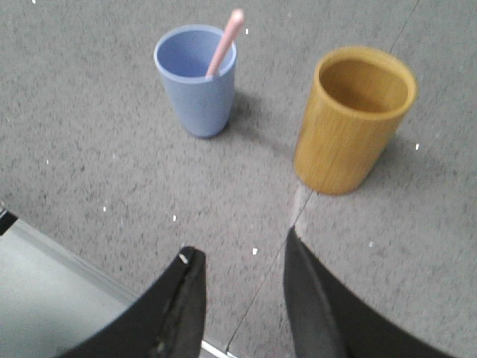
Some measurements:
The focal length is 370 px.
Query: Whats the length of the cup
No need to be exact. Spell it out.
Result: Eleven centimetres.
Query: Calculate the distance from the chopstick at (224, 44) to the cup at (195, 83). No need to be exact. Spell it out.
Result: Six centimetres.
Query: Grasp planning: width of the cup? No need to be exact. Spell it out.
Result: Seven centimetres.
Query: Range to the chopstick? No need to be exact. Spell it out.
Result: Twenty-eight centimetres.
